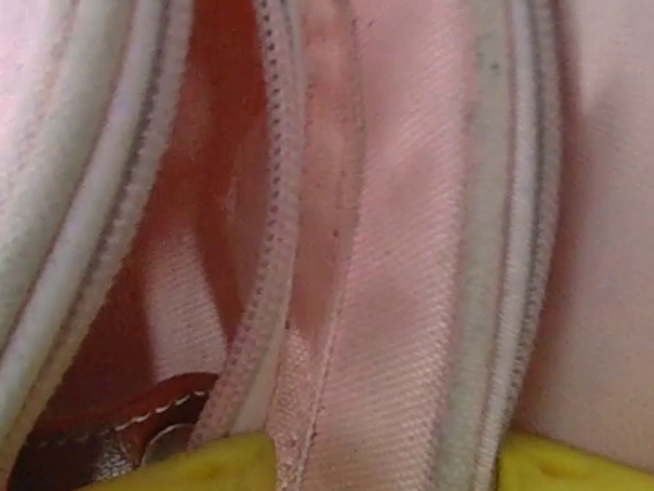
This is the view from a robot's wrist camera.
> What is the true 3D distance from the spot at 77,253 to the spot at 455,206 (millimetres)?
roughly 41mm
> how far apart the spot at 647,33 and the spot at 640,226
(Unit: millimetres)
roughly 23mm
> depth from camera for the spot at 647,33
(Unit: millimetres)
roughly 82mm
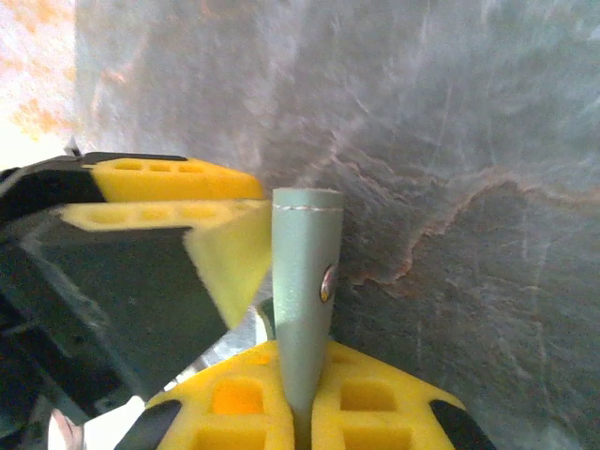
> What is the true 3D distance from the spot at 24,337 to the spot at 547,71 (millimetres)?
roughly 140mm
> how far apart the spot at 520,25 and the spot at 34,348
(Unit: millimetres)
roughly 144mm
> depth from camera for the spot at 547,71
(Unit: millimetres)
roughly 77mm
